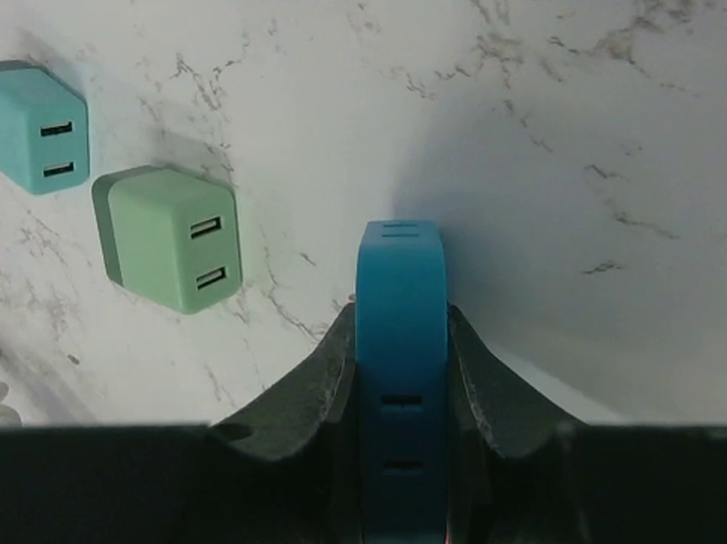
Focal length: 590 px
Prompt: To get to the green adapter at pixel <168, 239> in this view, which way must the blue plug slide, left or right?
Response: left

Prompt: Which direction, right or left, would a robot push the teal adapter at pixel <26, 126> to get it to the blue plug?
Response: right

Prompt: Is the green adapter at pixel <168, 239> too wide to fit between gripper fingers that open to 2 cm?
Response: yes

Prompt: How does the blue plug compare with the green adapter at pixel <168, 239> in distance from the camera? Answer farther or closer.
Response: closer

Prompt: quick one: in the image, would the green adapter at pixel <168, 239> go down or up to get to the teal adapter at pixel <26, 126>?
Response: up

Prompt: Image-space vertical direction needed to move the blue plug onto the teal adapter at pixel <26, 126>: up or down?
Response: up

